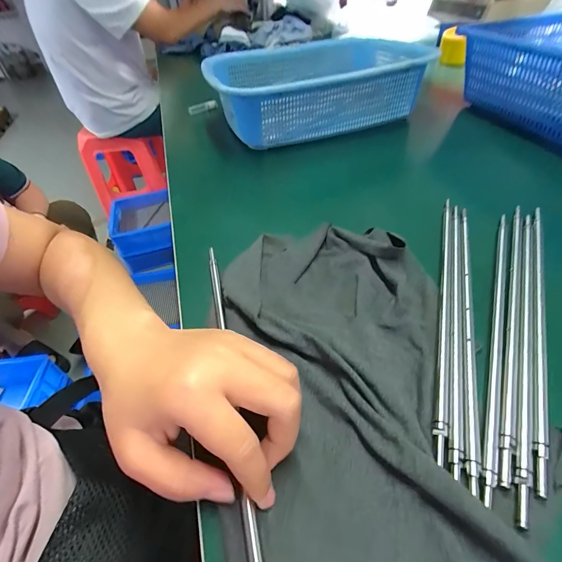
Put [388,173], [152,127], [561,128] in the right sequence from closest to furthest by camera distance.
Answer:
[561,128], [388,173], [152,127]

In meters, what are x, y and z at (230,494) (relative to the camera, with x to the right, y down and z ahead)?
(-0.026, 0.108, 0.163)

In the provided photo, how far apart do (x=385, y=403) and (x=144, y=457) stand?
0.440 ft

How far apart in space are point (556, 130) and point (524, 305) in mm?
312

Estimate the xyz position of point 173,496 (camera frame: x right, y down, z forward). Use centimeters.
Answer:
(-5.3, 10.6, 15.8)

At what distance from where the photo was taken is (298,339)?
0.738 ft

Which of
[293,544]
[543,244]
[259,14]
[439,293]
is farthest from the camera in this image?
[259,14]

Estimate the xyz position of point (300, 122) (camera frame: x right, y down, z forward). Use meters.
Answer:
(0.027, -0.218, 0.441)

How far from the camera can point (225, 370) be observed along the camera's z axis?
16.0cm

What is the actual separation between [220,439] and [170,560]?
0.946 ft

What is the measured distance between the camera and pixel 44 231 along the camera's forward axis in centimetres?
27.6

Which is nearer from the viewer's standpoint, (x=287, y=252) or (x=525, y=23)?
(x=287, y=252)

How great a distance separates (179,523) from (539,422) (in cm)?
35.2

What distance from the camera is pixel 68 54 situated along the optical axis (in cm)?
90.1

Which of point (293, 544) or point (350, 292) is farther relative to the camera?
point (350, 292)

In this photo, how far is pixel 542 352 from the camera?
21.7cm

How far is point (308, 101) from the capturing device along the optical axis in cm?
42.1

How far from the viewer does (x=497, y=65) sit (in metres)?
0.407

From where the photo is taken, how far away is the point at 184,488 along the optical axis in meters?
0.157

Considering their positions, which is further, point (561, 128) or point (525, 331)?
point (561, 128)

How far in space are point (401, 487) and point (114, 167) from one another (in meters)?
1.698

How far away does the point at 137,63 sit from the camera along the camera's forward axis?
98.0 centimetres

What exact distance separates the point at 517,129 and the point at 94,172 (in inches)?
53.19
